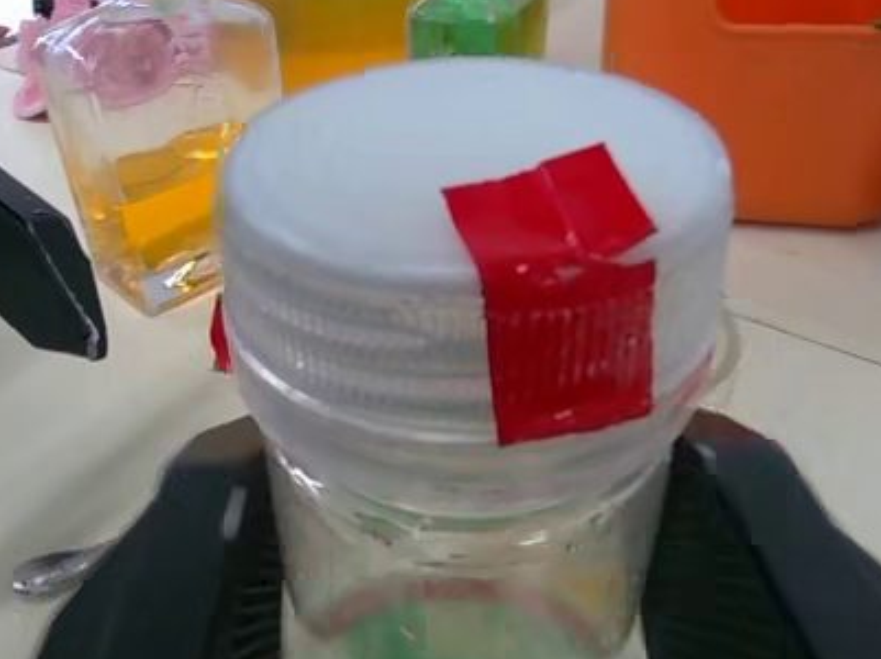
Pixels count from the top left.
If a cord tied at the lens exactly reached the white cap at [352, 286], would it be too short for the small bottle at [488, 7]?
Answer:
Yes
Suppose a toss meant for the white cap at [352, 286] hit the small bottle at [488, 7] instead. Did it go wide to the right or left of the target, as seen by the camera?
Answer:
Right
If the rule is 'grab the small bottle at [488, 7] unless it is farther from the camera than the white cap at [352, 286]', should the small bottle at [488, 7] be grabbed?
Answer:
No
To push the small bottle at [488, 7] closer to the white cap at [352, 286], which way in the camera image should the gripper shove it, left or right?
Answer:
Left
